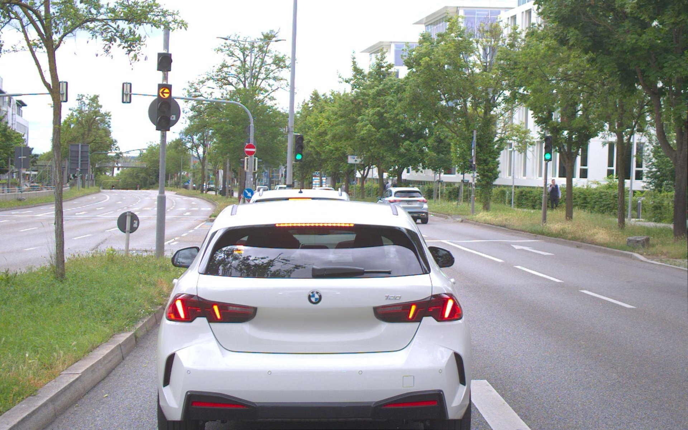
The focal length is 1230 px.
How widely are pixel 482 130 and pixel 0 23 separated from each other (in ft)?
166

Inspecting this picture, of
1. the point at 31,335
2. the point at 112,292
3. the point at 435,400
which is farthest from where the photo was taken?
the point at 112,292

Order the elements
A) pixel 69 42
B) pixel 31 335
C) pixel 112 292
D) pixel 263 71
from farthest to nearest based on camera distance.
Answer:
pixel 263 71
pixel 69 42
pixel 112 292
pixel 31 335

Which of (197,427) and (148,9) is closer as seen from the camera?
(197,427)

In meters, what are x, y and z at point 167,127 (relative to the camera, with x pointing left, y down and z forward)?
(3.18, -1.51, 22.33)

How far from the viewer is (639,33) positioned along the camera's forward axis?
107 ft

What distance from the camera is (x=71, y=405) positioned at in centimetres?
846

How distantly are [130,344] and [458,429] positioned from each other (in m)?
5.14

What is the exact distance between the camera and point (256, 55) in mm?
78457

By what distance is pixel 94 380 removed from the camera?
9.34 metres

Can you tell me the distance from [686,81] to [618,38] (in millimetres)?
5408

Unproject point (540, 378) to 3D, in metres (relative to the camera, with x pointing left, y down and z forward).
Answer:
(-1.67, 1.40, 10.30)

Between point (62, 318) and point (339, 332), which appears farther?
point (62, 318)

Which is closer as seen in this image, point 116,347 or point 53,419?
point 53,419

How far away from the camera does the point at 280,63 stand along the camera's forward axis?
255ft

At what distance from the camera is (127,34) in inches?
604

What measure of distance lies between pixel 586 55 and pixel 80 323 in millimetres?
25970

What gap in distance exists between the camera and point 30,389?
8.22m

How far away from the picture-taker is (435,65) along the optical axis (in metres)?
62.9

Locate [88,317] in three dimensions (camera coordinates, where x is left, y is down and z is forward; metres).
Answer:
(2.53, 1.06, 12.24)

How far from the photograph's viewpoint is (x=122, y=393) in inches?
369

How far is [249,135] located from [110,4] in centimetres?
5028

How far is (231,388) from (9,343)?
4488 mm
